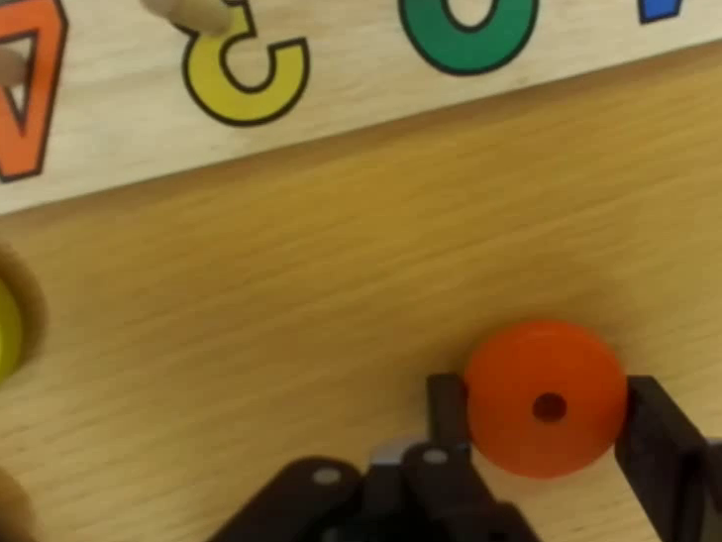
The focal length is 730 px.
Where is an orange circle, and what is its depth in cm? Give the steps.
Location: (543, 442)
Edge pixels: (540, 319), (554, 478)
Size in the image = sqrt((554 - 540)^2 + (478 - 319)^2) = 160 px
Real size ≈ 3.6 cm
Distance from the camera = focal length * real size / size in the image = 730 * 3.6 / 160 = 16.4 cm
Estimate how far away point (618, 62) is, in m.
0.144
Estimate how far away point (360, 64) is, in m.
0.143
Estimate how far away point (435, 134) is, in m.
0.159
